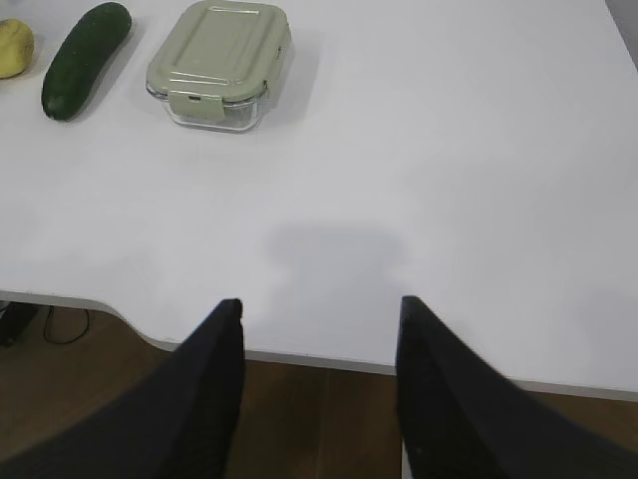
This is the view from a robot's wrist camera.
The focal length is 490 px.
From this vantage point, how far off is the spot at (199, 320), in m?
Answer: 0.325
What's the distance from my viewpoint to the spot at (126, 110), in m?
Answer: 0.444
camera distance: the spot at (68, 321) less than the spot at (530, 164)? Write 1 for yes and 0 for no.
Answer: 0
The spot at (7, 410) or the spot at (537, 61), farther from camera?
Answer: spot at (7, 410)
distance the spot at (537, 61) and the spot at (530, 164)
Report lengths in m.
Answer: 0.140
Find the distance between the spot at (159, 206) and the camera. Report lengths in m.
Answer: 0.380
